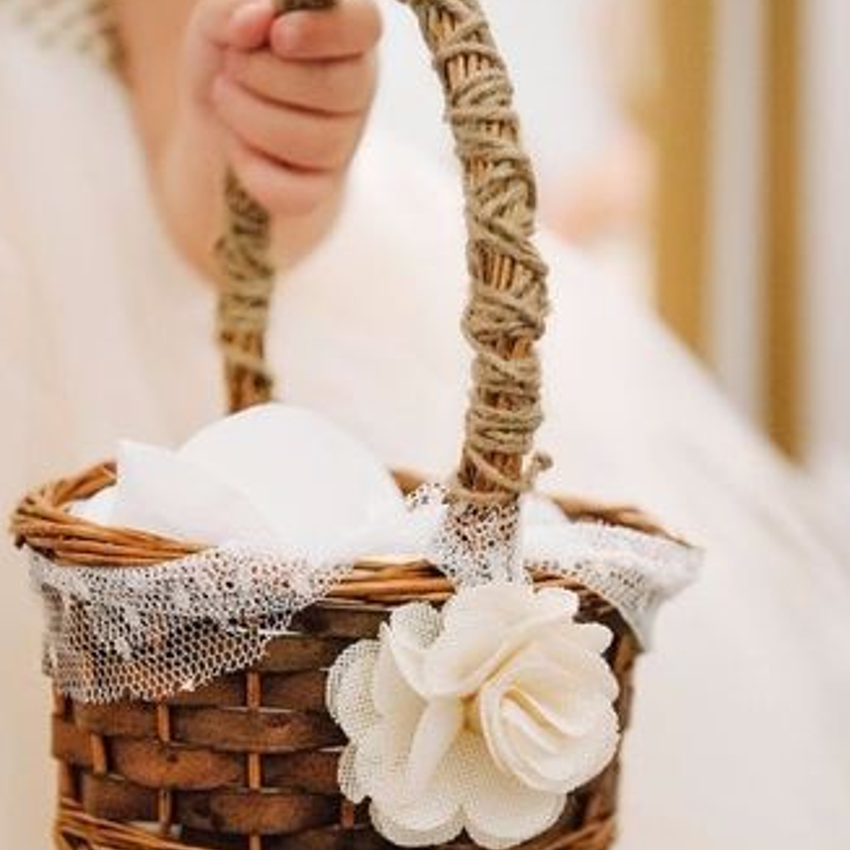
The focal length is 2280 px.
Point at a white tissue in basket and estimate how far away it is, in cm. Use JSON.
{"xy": [258, 487], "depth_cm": 62.4}
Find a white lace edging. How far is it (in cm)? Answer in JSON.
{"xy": [271, 596], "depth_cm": 57.1}
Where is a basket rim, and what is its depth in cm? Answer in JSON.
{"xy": [146, 547], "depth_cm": 58.2}
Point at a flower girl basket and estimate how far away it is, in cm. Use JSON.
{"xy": [263, 661], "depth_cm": 58.1}
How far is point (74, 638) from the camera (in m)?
0.599
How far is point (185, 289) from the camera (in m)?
0.786
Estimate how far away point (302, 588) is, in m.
0.572
